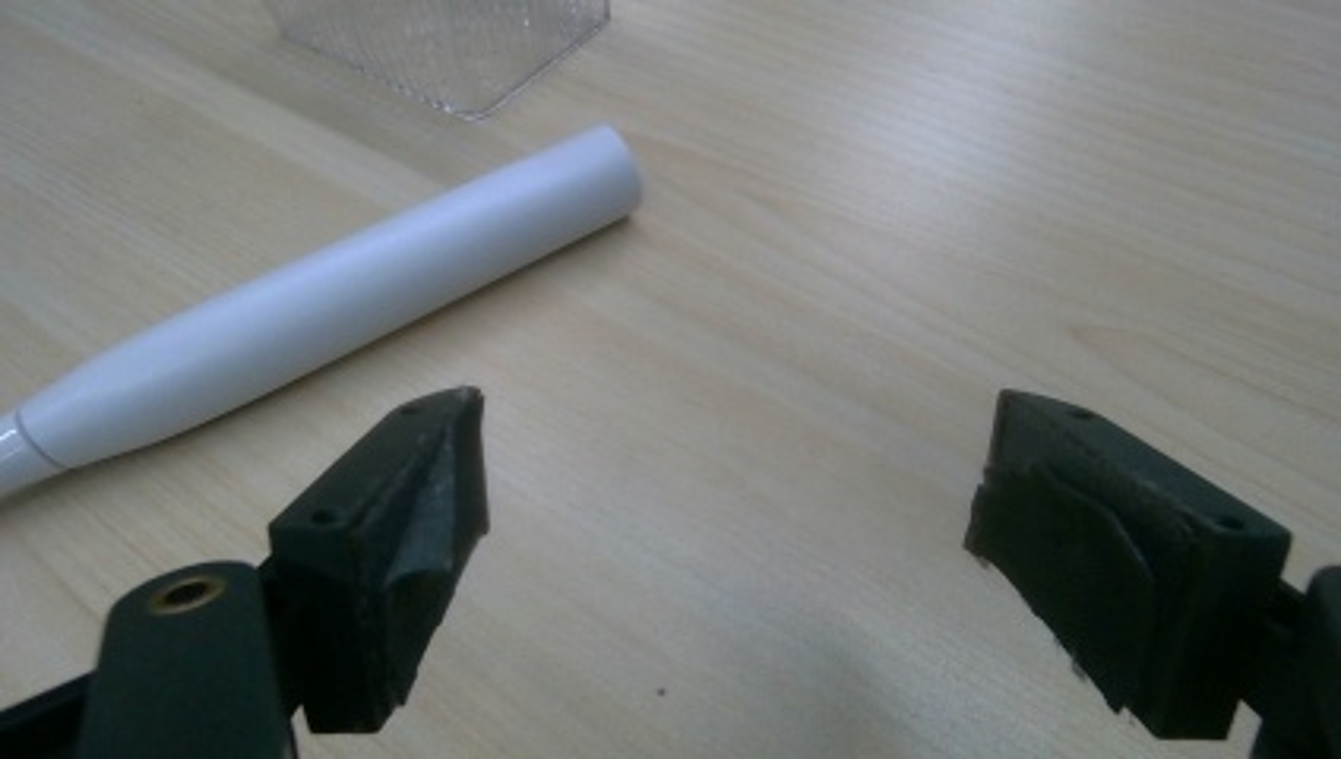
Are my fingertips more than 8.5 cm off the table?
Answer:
nope
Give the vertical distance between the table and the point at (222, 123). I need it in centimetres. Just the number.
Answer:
0.0
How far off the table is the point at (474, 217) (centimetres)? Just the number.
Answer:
2.0
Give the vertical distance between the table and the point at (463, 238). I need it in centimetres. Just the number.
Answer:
1.8
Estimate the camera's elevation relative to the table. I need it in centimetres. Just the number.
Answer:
14.8
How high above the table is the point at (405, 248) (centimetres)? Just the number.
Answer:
1.9
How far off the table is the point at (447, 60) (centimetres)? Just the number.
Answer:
2.2
